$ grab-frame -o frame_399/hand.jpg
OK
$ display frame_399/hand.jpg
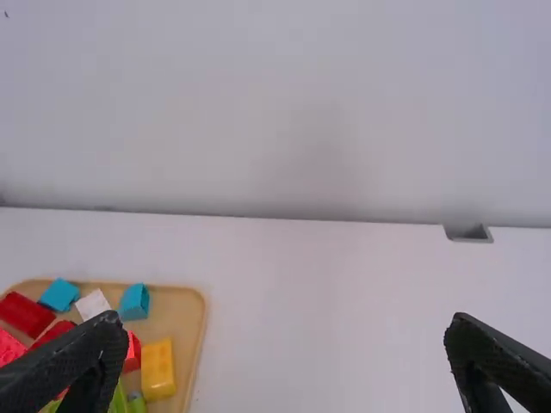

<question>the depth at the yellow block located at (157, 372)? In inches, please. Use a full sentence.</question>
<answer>Judging by eye, the yellow block located at (157, 372) is 13.8 in from the camera.</answer>
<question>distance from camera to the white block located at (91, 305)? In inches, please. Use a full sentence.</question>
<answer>The white block located at (91, 305) appears at a camera distance of 16.1 in.</answer>
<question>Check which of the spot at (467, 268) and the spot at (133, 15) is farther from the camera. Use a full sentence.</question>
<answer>Checking the spot at (467, 268) against the spot at (133, 15), the farther from the camera turns out to be the spot at (467, 268).</answer>
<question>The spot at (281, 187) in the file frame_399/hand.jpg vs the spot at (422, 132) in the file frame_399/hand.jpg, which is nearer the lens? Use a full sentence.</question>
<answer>Between the spot at (281, 187) in the file frame_399/hand.jpg and the spot at (422, 132) in the file frame_399/hand.jpg, the lens is nearest to the spot at (422, 132) in the file frame_399/hand.jpg.</answer>
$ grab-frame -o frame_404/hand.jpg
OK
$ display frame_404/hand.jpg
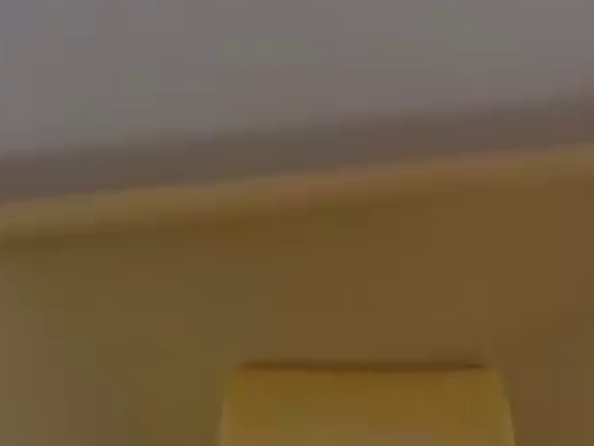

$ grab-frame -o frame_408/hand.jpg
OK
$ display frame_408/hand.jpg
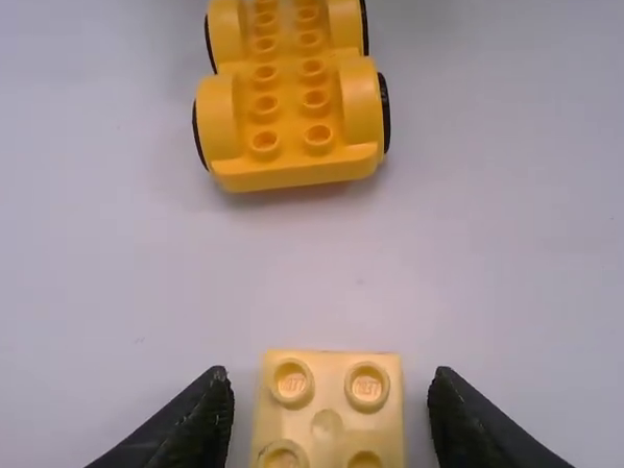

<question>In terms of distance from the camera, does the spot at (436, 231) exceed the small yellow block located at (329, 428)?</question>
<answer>yes</answer>
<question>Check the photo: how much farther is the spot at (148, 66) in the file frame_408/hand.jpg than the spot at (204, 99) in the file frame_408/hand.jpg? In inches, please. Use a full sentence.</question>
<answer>Measured from the camera, the spot at (148, 66) in the file frame_408/hand.jpg sits behind the spot at (204, 99) in the file frame_408/hand.jpg by 2.5 in.</answer>
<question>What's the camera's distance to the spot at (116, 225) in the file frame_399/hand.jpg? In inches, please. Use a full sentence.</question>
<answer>The depth of the spot at (116, 225) in the file frame_399/hand.jpg is 20.2 in.</answer>
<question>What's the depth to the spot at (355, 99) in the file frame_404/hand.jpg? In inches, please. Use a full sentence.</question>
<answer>The image puts the spot at (355, 99) in the file frame_404/hand.jpg at a depth of 3.1 in.</answer>
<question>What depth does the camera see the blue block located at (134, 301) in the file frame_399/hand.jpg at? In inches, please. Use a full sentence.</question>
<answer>In camera coordinates, the blue block located at (134, 301) in the file frame_399/hand.jpg has a depth of 15.6 in.</answer>
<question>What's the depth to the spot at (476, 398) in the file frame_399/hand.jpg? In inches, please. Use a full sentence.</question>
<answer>The spot at (476, 398) in the file frame_399/hand.jpg is at a depth of 3.2 in.</answer>
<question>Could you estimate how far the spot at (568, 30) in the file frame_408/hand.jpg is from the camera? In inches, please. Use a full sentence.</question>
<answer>The camera is separated from the spot at (568, 30) in the file frame_408/hand.jpg by 7.0 in.</answer>
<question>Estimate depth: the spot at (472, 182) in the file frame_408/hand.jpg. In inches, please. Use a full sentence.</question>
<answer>From the lens, the spot at (472, 182) in the file frame_408/hand.jpg is about 5.5 in away.</answer>
